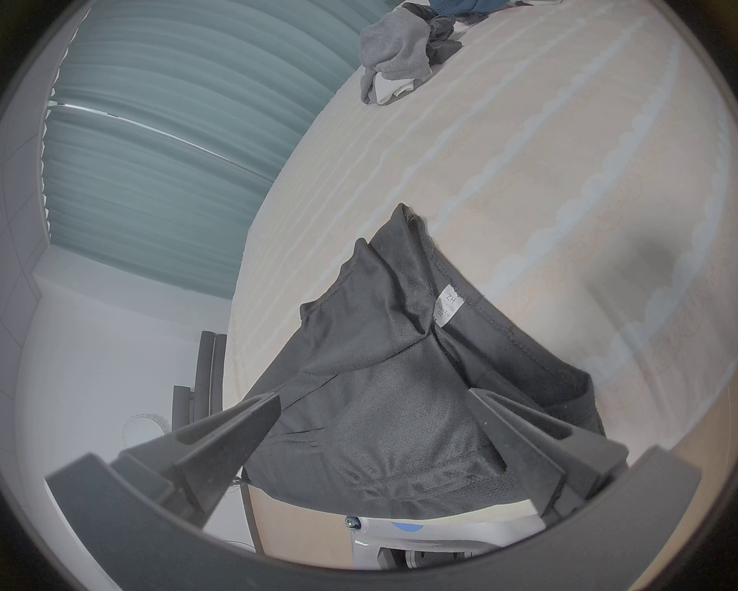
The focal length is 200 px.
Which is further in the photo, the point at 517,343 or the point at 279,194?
the point at 279,194

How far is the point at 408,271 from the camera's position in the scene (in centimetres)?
16.5

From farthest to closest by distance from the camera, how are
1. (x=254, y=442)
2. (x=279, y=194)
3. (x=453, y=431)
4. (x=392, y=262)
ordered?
(x=279, y=194), (x=392, y=262), (x=453, y=431), (x=254, y=442)

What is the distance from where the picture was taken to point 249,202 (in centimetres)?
144.4

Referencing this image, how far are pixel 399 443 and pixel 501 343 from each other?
0.092 metres

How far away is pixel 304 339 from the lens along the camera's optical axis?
250 mm

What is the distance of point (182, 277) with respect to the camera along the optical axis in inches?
69.30

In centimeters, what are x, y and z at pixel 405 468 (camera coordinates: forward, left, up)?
(10.8, -2.4, -11.3)

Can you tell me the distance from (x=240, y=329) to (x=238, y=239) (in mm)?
1442

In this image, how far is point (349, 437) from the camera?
0.152 meters

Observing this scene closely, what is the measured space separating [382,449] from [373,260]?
15.7 centimetres

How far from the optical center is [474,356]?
11.0 centimetres

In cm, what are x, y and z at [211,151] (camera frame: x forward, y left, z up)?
(101.8, 111.4, 101.6)

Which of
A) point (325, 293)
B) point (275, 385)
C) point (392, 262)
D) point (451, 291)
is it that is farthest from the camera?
point (275, 385)

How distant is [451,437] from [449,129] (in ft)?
0.910

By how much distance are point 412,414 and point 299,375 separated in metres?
0.172

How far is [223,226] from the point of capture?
152.7 cm

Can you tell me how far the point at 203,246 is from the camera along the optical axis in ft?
5.237

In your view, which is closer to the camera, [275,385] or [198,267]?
[275,385]

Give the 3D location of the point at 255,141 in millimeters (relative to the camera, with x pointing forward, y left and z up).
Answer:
(1092, 790, 1066)

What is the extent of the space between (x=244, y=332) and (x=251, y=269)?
0.287m

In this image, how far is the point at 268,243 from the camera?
0.629m

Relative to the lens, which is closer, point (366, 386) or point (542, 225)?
point (542, 225)
